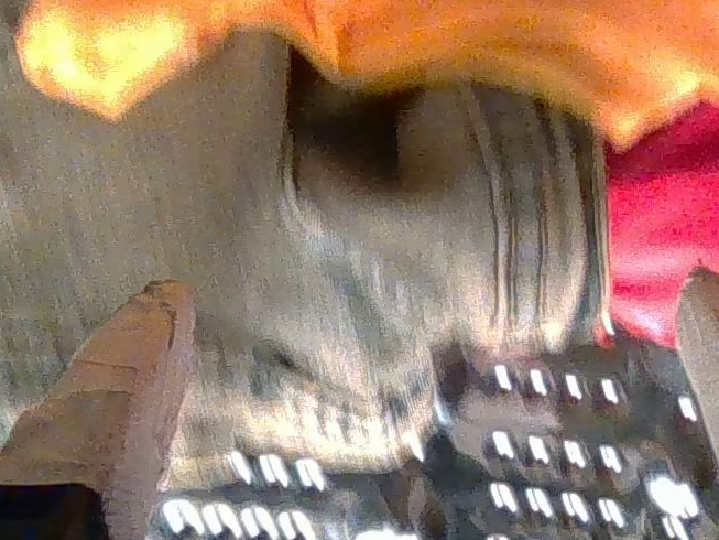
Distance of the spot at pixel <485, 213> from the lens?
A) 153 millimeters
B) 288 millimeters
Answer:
A
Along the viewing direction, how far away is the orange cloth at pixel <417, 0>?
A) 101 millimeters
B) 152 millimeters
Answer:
B
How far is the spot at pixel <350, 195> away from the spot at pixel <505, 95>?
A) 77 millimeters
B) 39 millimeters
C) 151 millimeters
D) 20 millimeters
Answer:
B
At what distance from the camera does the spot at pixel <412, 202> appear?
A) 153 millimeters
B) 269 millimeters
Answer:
A
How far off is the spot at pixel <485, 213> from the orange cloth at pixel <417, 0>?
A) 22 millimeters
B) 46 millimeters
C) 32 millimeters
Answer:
B
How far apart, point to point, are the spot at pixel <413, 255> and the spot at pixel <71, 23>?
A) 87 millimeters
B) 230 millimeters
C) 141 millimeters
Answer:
A
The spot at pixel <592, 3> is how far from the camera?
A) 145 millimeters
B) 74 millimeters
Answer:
A
